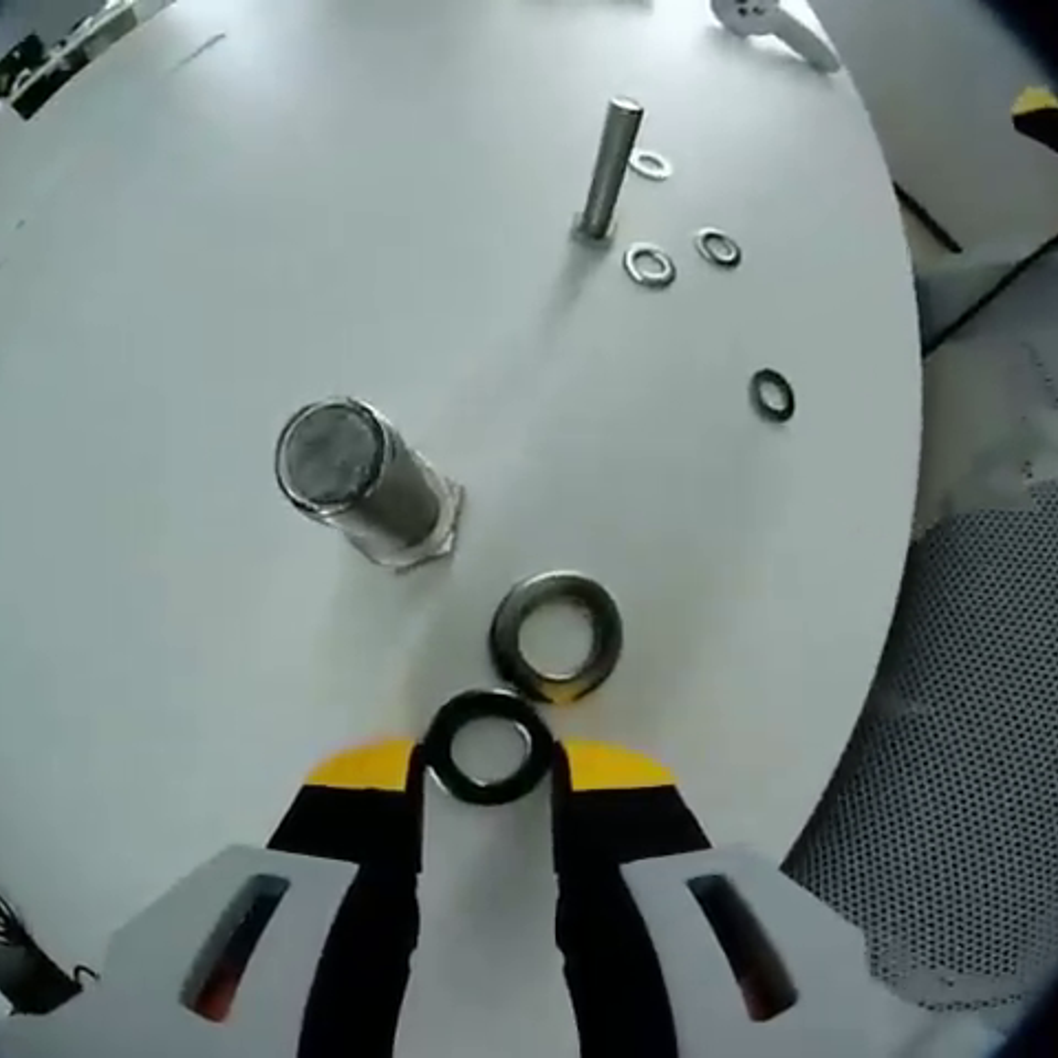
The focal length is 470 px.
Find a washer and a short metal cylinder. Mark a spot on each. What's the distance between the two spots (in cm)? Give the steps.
Washer: at (560, 585), depth ≈ 12.5 cm
Short metal cylinder: at (349, 472), depth ≈ 6.5 cm
Difference across the image ≈ 4.6 cm
Depth difference = 12.5 - 6.5 = 6.0 cm
Straight-line distance = √(difference across the image² + depth difference²) = √(4.6² + 6.0²) = 7.6 cm
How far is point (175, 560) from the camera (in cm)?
12.9
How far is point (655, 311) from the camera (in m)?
0.135
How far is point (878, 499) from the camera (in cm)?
12.9
